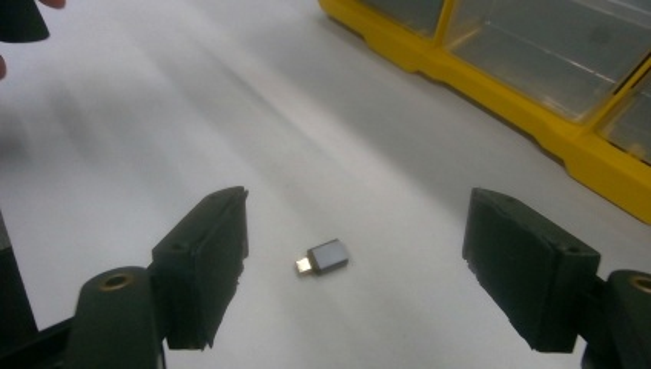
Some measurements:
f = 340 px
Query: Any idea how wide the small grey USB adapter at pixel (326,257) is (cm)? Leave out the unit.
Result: 1.4
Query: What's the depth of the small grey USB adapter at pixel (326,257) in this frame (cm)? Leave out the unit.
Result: 18.0
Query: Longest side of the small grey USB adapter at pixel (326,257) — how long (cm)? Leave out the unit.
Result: 2.8
